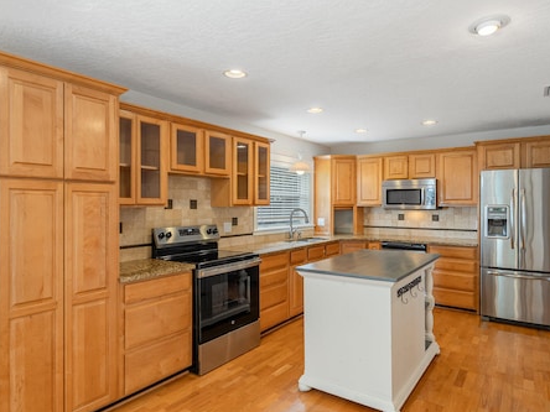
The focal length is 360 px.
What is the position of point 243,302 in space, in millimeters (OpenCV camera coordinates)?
(-291, 909, 3446)

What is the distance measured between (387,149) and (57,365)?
5.05 meters

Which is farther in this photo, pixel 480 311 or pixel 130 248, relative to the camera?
pixel 480 311

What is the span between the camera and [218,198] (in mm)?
3943

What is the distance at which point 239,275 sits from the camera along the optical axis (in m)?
3.42

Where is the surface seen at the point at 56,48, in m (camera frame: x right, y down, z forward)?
(-1.42, -1.03, 2.43)

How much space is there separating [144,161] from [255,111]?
1420 millimetres

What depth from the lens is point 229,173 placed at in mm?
3820

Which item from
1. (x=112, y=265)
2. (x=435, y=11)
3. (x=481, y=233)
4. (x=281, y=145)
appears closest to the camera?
(x=435, y=11)

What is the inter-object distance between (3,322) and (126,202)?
44.6 inches

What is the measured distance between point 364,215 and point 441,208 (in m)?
1.21

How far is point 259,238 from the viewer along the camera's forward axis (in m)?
4.65

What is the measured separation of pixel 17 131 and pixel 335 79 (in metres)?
2.18

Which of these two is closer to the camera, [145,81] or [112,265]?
[112,265]

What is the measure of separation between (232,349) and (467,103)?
3.28 m

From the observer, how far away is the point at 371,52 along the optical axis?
7.88 feet

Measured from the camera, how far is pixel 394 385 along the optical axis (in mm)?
2383

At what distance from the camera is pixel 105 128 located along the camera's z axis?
248 centimetres

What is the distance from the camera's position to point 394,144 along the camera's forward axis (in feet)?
18.7

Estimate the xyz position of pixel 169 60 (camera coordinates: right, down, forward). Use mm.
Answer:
(-742, -1033, 2593)

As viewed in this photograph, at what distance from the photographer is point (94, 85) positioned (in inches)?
94.2

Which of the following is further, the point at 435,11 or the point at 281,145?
the point at 281,145

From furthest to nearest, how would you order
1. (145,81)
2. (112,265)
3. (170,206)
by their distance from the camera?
1. (170,206)
2. (145,81)
3. (112,265)
